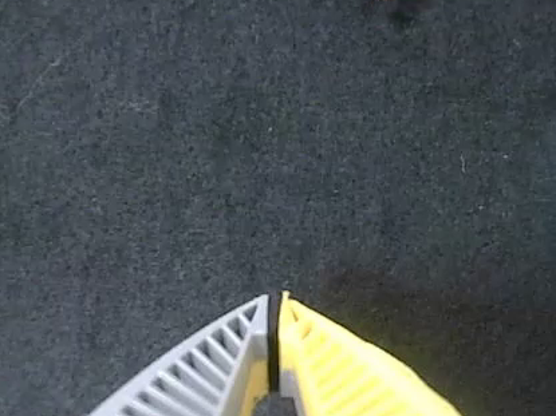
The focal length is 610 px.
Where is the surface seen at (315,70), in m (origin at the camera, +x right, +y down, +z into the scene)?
(0.009, -0.034, 0.149)

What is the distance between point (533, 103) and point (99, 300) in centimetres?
11.2

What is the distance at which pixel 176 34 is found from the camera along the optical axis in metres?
0.156

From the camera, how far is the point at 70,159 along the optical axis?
0.507 ft

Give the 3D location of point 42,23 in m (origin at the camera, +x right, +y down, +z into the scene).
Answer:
(-0.061, -0.048, 0.162)

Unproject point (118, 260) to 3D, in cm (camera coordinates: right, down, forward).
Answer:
(-3.8, 1.3, 14.8)

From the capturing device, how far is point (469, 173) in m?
0.139

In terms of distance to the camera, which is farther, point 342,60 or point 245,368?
point 342,60

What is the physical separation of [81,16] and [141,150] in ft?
0.130

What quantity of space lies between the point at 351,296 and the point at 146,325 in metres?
0.049

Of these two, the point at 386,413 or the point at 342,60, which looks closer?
the point at 386,413

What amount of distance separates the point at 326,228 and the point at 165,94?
0.052 metres

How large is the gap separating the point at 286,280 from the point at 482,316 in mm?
45

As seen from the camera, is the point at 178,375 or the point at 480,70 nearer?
the point at 178,375

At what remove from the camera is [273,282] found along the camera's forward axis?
0.465ft

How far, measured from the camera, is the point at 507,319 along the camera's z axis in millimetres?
133

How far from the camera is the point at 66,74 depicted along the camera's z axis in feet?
0.520

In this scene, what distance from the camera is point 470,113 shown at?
0.142 meters

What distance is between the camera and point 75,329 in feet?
0.482

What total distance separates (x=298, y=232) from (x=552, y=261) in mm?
58

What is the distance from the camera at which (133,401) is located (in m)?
0.093
